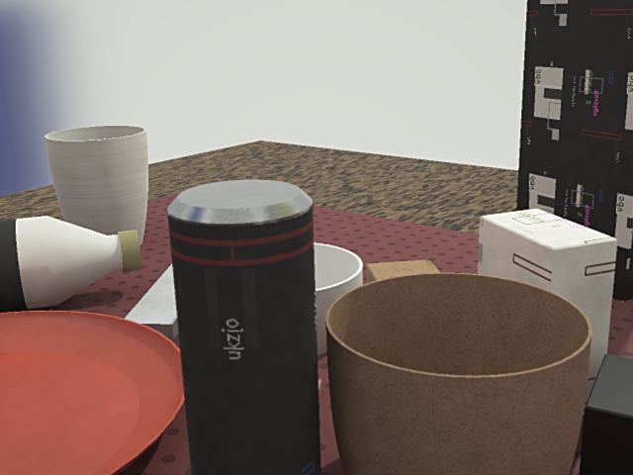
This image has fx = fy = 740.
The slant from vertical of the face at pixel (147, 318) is 90 degrees.
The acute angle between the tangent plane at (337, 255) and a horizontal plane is 89 degrees.
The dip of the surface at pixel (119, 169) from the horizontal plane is 87 degrees.
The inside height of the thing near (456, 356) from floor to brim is 6.9 cm.
